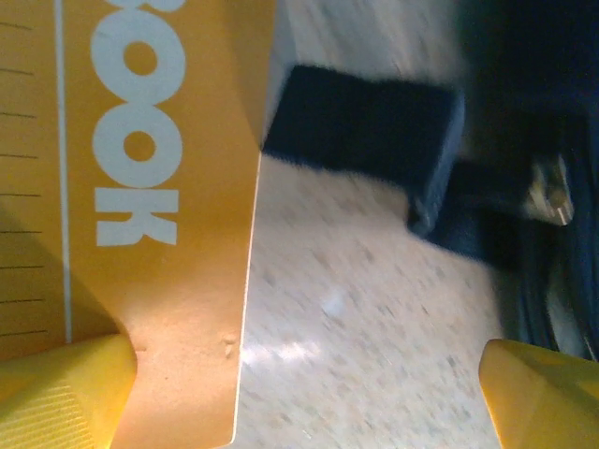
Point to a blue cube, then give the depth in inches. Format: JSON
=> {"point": null, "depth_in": null}
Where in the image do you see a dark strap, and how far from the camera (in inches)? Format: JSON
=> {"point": [371, 131], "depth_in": 3}
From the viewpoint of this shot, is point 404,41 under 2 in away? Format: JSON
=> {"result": false}
